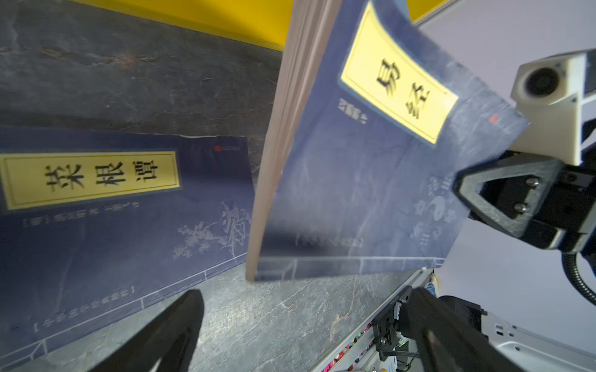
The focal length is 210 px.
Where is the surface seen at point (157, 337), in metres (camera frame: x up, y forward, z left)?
(-0.049, 0.071, 0.049)

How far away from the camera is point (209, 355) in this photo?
0.653 ft

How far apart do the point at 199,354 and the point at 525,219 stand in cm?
30.5

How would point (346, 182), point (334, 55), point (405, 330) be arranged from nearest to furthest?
point (334, 55)
point (346, 182)
point (405, 330)

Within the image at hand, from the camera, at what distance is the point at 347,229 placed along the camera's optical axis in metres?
0.115

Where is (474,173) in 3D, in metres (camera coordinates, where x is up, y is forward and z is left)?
(0.007, 0.159, -0.131)

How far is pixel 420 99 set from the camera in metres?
0.119

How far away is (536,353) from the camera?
309 millimetres

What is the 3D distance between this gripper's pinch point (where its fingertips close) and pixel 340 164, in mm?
63

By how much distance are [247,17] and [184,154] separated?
0.208 metres

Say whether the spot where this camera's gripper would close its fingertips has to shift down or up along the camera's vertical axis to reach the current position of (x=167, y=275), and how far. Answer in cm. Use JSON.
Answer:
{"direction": "down", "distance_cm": 2.5}

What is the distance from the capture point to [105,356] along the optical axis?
0.154 meters

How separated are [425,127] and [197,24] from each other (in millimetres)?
260

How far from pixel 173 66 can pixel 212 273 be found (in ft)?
0.667

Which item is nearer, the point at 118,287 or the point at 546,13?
the point at 118,287

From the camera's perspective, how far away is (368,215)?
122 millimetres

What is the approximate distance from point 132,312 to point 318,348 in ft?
0.785

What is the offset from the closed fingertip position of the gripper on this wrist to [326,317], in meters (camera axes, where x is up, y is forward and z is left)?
(-0.138, 0.221, -0.038)

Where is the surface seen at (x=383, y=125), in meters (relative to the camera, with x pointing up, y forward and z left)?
(0.029, 0.111, -0.043)

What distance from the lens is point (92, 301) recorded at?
15.1 centimetres

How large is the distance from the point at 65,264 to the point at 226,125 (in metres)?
0.174

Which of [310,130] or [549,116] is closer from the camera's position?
[310,130]

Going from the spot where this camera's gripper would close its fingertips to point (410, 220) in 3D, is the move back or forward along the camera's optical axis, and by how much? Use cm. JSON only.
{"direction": "forward", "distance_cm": 5.3}

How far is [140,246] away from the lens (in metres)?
0.170

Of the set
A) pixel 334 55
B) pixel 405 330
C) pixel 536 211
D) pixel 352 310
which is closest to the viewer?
pixel 334 55

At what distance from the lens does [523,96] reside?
184 millimetres

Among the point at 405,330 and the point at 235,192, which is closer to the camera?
the point at 235,192
